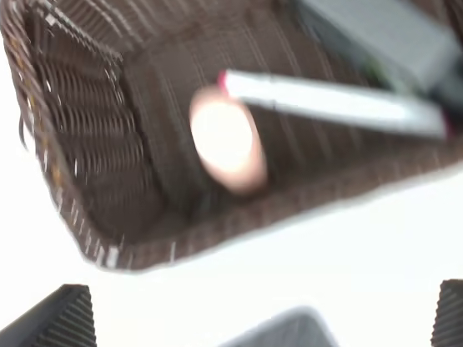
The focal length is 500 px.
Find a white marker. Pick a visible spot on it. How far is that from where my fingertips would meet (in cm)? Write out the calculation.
Where the fingertips would meet: at (262, 297), depth ≈ 12.4 cm
White marker: at (369, 108), depth ≈ 30.8 cm
Ahead = object depth − fingertip depth = 30.8 − 12.4 = 18.4 cm
Right of the fingertips ≈ 7.0 cm
Down from the fingertips ≈ -7.0 cm
Total distance = √(ahead² + right² + down²) = √(18.4² + 7.0² + (-7.0)²) = 20.9 cm
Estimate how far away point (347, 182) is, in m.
0.239
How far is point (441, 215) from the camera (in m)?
0.339
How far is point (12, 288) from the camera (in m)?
0.358
